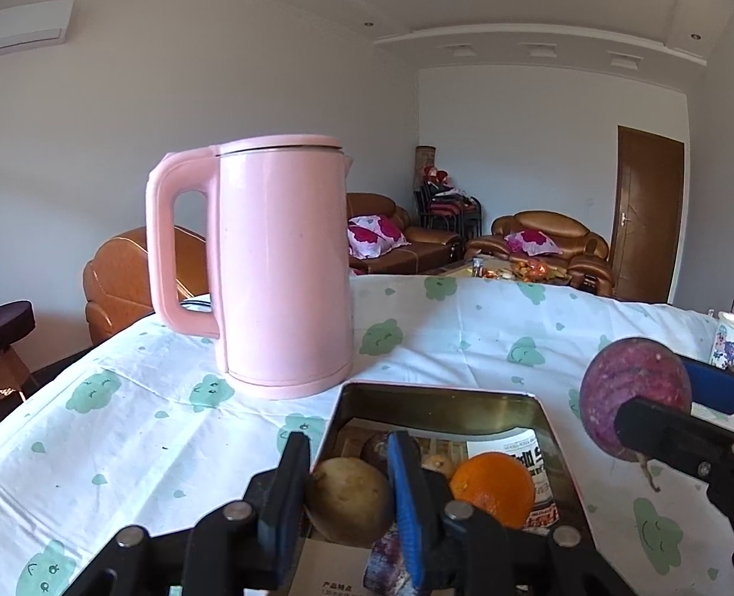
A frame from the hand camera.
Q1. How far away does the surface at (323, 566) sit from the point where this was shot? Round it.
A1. 15cm

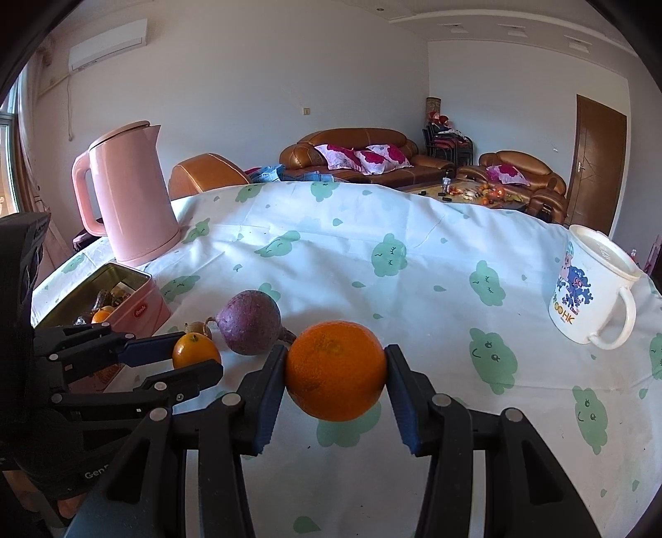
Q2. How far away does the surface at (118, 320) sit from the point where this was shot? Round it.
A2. 17cm

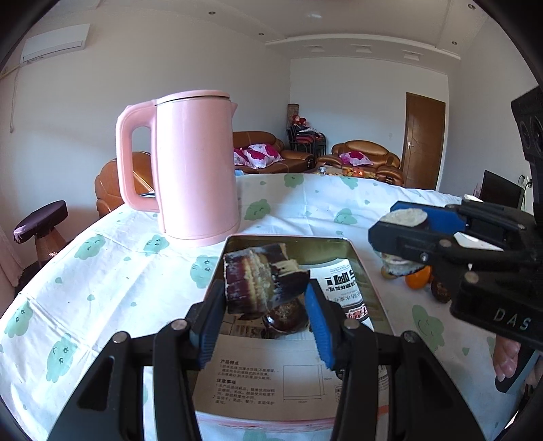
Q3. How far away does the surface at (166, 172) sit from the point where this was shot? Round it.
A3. 26cm

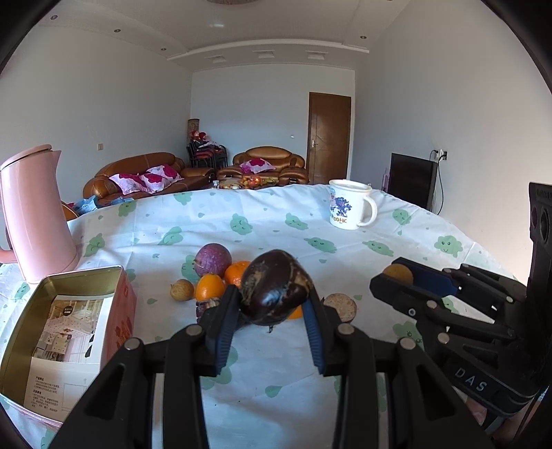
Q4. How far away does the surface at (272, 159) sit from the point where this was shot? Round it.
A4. 367cm

